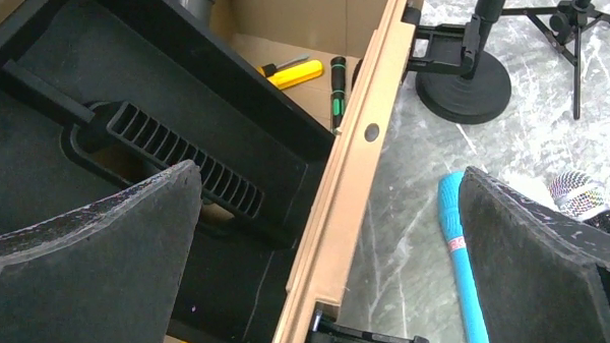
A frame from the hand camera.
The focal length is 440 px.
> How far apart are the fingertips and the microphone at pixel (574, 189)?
~32.6cm
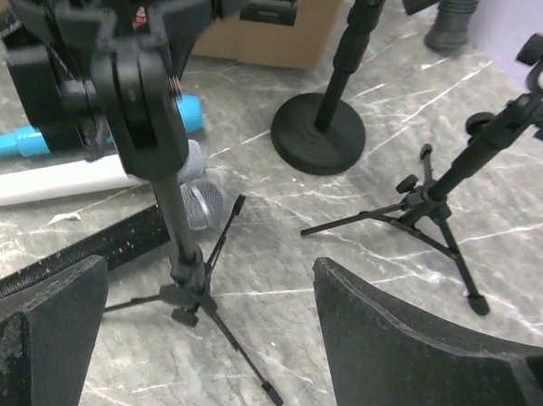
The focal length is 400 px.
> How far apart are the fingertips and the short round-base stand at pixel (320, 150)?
~32.8cm
